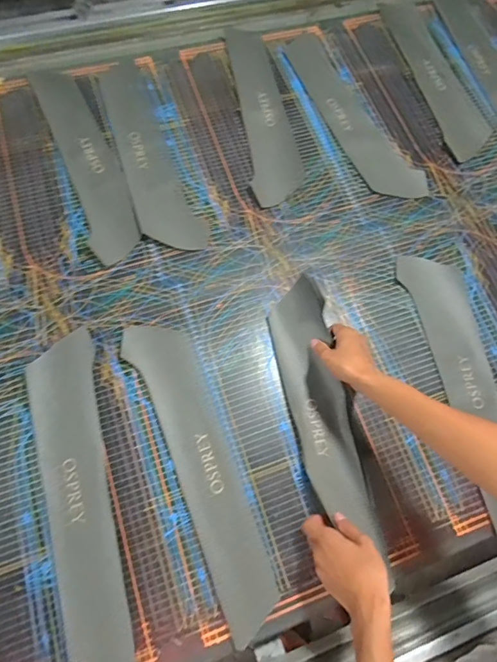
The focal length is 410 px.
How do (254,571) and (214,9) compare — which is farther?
(214,9)

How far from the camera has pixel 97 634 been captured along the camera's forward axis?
529 mm

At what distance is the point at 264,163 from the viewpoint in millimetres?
786

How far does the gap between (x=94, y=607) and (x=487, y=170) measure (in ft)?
3.341

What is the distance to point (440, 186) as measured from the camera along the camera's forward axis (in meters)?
0.804

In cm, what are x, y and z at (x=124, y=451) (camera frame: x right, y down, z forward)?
(-18.5, 18.0, 61.0)

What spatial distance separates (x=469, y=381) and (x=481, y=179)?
16.75 inches

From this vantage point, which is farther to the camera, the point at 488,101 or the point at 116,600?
the point at 488,101

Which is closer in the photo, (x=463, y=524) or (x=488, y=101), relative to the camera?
(x=463, y=524)

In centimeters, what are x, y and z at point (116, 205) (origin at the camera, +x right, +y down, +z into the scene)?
(-23.9, -22.7, 73.9)

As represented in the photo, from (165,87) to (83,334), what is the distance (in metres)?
0.544

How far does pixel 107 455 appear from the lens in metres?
0.606

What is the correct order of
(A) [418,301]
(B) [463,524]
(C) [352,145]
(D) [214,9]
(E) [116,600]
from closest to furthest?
(E) [116,600]
(B) [463,524]
(A) [418,301]
(C) [352,145]
(D) [214,9]

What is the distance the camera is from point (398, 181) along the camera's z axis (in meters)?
0.806

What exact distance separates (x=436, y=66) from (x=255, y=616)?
1.106 m

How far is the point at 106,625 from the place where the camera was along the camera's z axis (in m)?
0.532

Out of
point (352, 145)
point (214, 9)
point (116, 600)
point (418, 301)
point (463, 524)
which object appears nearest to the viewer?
point (116, 600)

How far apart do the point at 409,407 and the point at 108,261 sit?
528 mm

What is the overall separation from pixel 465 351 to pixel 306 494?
36.5cm

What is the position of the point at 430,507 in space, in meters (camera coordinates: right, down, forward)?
(0.274, 0.265, 0.615)

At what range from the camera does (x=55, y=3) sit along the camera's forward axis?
6.578 ft

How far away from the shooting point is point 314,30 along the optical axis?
918mm

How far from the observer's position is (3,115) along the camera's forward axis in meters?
0.804
